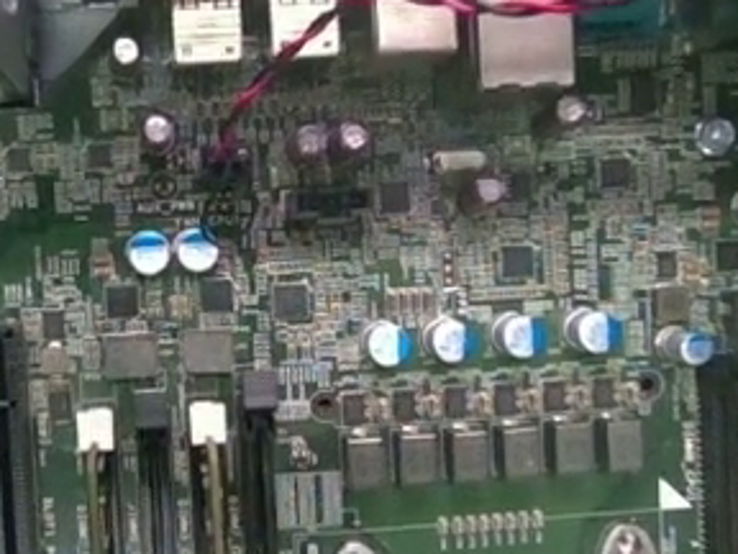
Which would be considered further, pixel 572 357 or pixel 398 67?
pixel 572 357

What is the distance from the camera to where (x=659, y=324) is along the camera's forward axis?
0.717ft

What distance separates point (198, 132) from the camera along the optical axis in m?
0.197

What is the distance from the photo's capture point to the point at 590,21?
208 mm

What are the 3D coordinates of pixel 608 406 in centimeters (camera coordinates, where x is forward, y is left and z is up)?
(21.5, -4.7, -2.6)

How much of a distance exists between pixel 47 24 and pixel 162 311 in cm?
6.1

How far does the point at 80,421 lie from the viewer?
178 mm

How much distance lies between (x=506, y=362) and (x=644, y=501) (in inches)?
1.61

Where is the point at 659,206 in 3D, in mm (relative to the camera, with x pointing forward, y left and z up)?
(218, -58, 14)

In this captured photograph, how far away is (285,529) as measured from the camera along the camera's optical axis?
20.5cm

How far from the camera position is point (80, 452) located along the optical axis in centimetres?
17.9

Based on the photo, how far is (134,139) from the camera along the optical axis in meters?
0.196

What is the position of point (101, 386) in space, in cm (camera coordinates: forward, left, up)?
(19.5, 5.3, -2.2)

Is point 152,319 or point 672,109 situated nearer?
point 152,319

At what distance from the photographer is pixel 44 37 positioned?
191mm

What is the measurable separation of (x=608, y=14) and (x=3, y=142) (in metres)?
0.121

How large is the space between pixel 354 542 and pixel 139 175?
0.085 metres

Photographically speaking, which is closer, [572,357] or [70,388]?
[70,388]

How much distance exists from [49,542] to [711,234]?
0.483ft

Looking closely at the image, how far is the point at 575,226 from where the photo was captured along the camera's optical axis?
21.5 cm
